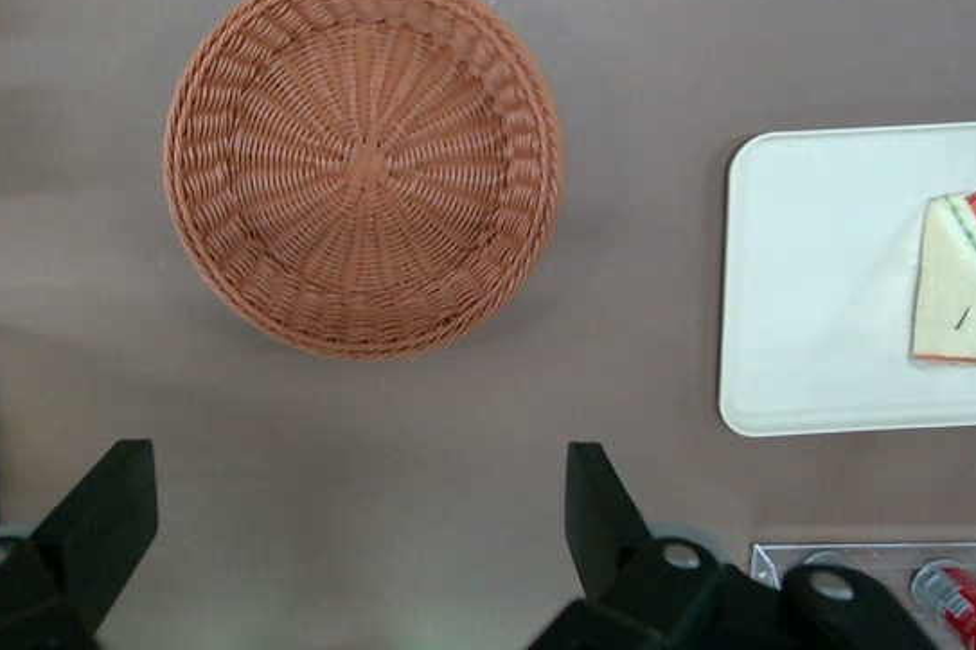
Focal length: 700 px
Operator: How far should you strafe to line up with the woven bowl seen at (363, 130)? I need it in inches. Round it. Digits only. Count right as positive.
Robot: -1
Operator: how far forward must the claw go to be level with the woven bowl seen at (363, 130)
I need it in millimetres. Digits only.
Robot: 397
